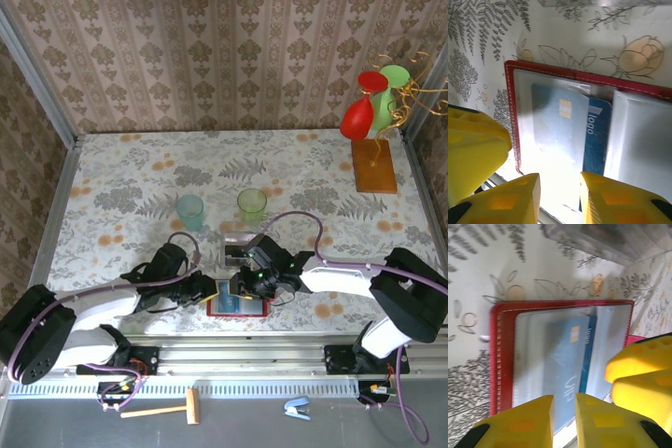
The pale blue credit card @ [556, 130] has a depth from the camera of 4.8 inches.
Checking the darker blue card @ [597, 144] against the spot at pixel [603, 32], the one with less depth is the spot at pixel [603, 32].
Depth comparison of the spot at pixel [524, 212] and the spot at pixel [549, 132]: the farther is the spot at pixel [549, 132].
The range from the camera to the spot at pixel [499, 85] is 6.1 inches.
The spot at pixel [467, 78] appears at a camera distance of 7.4 inches.
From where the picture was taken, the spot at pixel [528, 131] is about 5.7 inches away.
